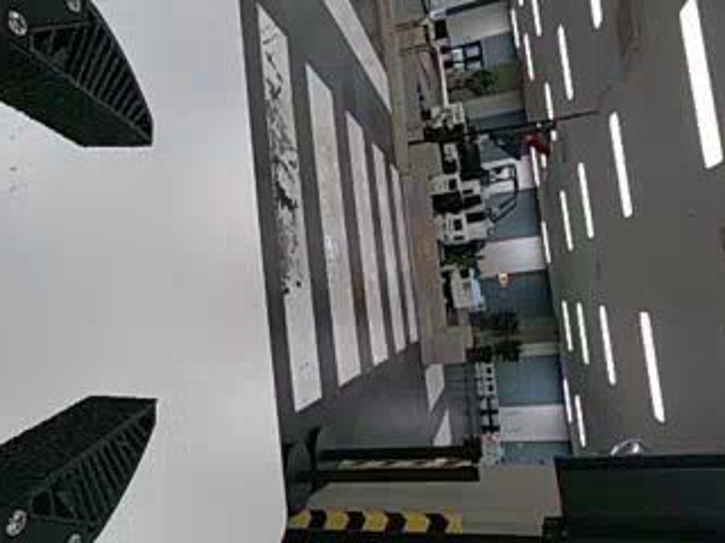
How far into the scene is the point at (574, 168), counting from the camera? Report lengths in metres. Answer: About 9.096 m
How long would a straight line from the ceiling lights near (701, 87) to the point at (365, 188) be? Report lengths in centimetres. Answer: About 271.4 cm
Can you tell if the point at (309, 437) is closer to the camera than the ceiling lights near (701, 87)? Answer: Yes
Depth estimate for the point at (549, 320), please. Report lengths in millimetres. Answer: About 13996 mm
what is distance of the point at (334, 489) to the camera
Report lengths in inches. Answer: About 110.8 in
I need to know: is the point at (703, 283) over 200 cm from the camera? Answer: Yes
